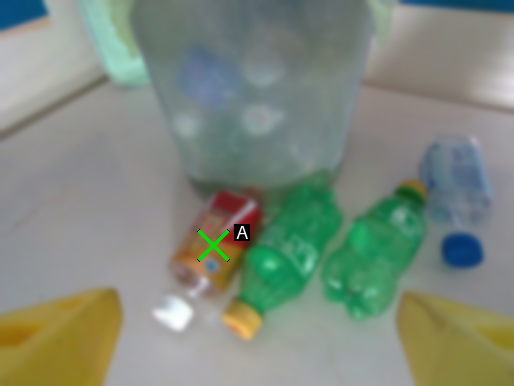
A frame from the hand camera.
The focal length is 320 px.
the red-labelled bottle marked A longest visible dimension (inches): 5.3
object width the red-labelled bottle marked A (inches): 2.2
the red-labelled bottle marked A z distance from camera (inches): 10.9
